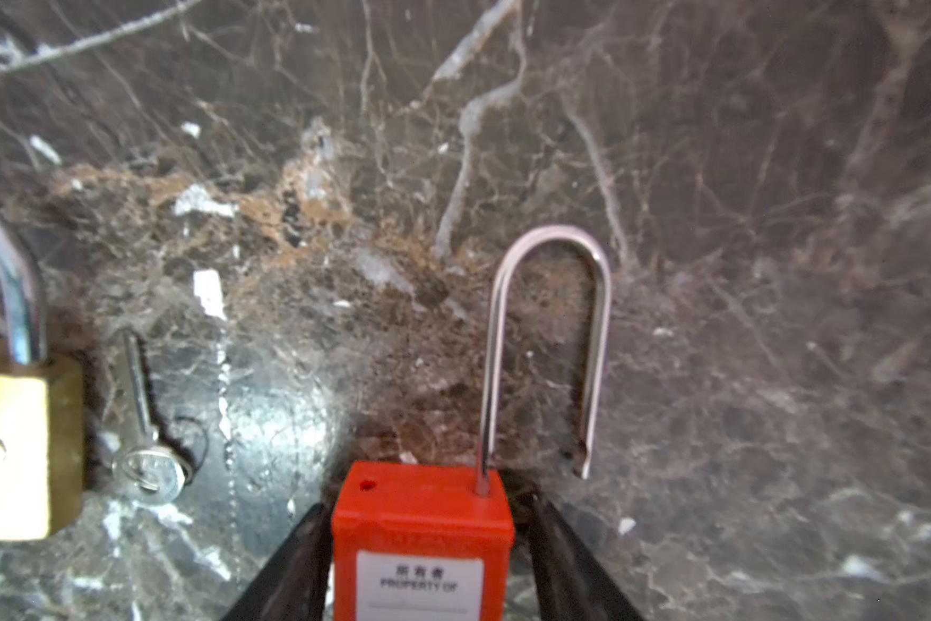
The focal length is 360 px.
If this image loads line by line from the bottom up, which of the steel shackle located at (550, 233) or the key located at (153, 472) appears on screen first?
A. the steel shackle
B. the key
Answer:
B
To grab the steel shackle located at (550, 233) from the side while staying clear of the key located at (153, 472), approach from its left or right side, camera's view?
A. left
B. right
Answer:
B
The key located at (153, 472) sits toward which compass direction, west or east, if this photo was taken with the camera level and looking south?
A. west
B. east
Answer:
B
